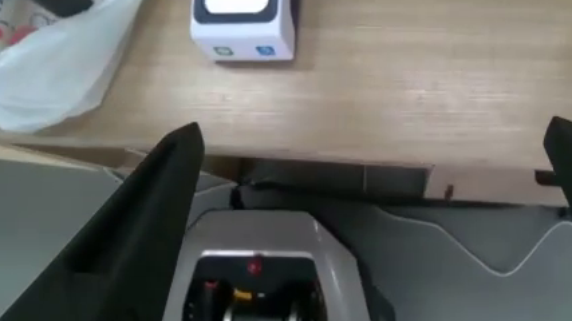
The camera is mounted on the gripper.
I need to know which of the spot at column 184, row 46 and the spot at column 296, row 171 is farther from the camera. the spot at column 296, row 171
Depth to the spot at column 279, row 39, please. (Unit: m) 0.419 m
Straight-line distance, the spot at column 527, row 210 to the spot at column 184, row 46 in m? 0.931 m
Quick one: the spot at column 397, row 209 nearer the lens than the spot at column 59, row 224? yes
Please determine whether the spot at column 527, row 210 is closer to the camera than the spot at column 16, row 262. yes
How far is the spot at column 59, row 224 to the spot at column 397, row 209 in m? 1.010 m
